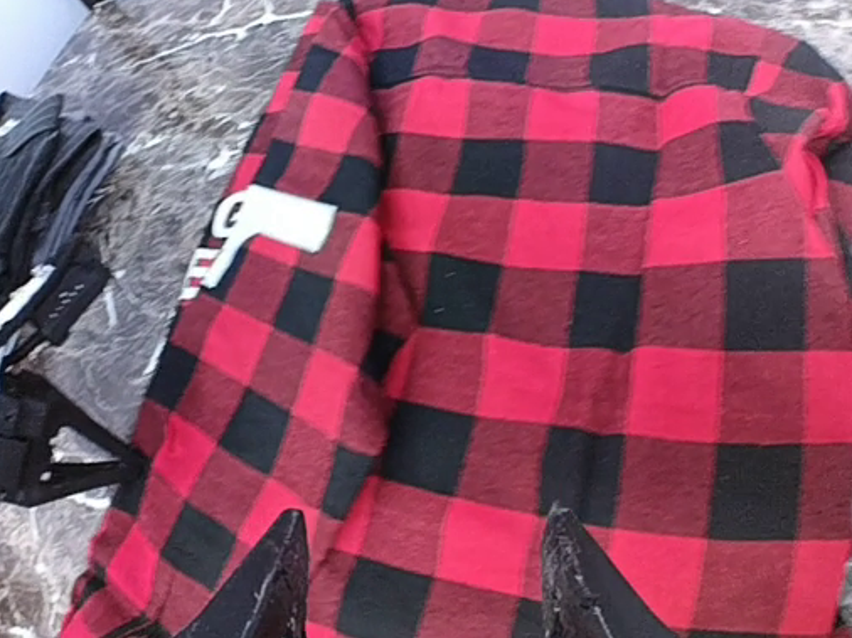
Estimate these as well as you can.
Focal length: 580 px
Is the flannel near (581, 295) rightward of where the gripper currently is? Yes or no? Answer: Yes
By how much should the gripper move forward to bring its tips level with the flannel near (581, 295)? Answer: 173 mm
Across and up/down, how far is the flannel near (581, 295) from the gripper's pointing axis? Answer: 76 mm to the right, 54 mm down
